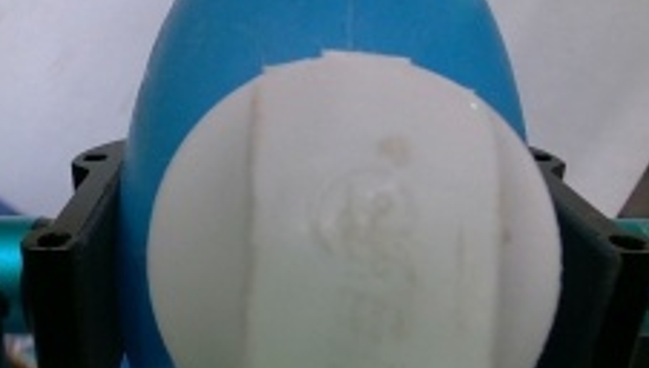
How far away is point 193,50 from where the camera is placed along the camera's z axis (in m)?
0.084

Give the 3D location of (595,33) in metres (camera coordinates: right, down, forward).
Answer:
(0.168, -0.094, 0.406)

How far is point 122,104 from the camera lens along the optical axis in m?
0.394

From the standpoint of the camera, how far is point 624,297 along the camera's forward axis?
0.080 m

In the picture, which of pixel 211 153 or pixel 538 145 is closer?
pixel 211 153

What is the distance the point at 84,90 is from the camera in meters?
0.393

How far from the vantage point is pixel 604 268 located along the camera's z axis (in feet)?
0.262

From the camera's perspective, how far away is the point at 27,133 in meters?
0.391

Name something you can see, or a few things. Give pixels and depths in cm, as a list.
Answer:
- white cap (357,271): 5.4 cm

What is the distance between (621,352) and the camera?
8.2 cm

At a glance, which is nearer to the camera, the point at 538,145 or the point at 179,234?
the point at 179,234

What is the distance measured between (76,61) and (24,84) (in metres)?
0.038

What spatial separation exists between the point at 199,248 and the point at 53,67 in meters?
0.378

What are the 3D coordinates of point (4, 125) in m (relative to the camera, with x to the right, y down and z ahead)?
(-0.212, -0.039, 0.391)

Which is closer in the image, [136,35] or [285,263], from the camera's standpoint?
[285,263]

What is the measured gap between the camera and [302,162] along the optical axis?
0.187ft

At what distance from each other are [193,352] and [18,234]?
1.41 inches

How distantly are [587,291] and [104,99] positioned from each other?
1.194 ft
